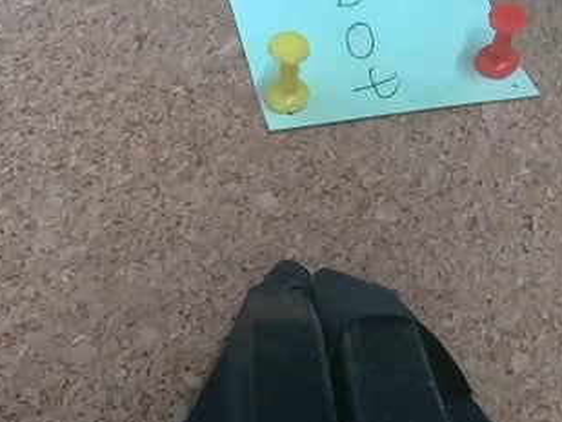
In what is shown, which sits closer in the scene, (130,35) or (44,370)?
(44,370)

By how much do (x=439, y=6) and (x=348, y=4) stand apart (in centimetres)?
2.1

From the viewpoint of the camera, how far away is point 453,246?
0.124 m

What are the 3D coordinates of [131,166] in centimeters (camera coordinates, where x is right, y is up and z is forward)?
(-2.6, 0.8, 12.4)

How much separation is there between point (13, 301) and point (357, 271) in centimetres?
5.4

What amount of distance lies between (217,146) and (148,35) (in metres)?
0.033

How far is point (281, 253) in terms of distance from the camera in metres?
0.118

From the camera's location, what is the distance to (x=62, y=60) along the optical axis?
140 mm

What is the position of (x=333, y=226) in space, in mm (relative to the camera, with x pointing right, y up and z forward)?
(9, -3, 123)

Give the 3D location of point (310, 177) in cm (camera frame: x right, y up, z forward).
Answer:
(0.5, 0.6, 12.9)

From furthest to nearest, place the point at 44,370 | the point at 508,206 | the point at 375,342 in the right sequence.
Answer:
the point at 508,206, the point at 44,370, the point at 375,342

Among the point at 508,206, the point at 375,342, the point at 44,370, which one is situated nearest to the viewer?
the point at 375,342

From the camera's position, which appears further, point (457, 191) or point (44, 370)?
point (457, 191)

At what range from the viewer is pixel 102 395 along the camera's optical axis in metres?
0.099

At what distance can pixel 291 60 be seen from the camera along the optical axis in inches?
5.31

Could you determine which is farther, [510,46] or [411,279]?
[510,46]

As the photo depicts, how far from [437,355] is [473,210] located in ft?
0.187

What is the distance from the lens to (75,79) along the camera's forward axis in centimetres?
13.7

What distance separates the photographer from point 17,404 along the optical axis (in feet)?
0.321

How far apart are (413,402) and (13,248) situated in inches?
2.83

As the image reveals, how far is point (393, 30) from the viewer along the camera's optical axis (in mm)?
159

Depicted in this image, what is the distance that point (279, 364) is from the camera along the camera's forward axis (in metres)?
0.071
